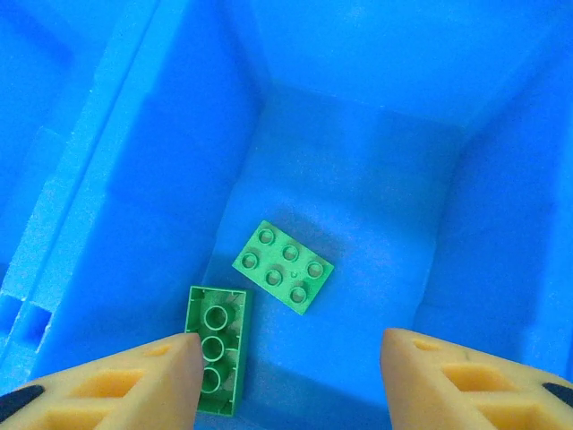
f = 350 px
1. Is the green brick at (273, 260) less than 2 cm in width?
no
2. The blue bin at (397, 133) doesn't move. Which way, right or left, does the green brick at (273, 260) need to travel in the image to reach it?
right
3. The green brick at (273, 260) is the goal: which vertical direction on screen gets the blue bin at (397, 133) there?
down
